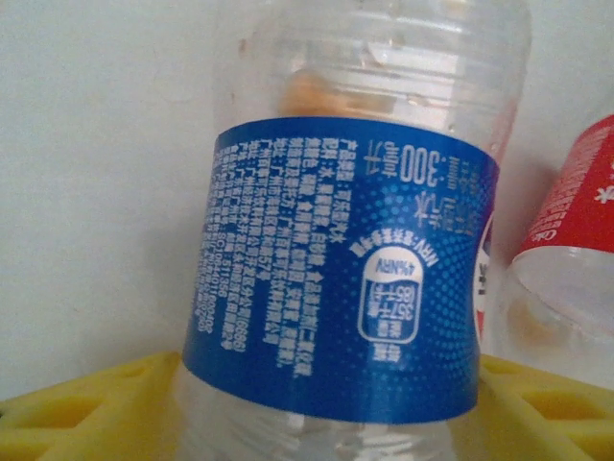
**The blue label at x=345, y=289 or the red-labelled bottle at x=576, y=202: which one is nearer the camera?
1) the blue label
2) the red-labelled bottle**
1

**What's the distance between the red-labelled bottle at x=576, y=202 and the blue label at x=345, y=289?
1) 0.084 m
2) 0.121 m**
1

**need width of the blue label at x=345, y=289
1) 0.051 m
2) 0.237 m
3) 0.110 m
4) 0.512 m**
1

